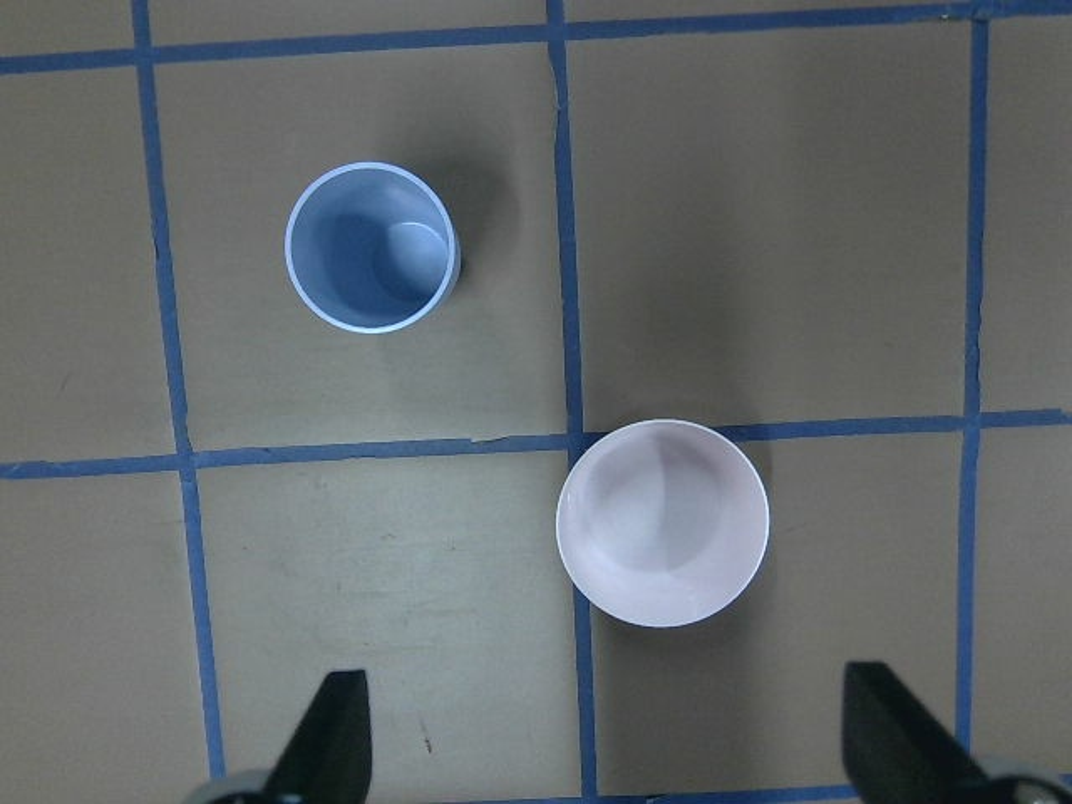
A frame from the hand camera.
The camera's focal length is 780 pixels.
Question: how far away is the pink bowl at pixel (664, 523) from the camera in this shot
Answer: 47.9 cm

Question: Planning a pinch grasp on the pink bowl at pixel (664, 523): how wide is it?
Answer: 12.1 cm

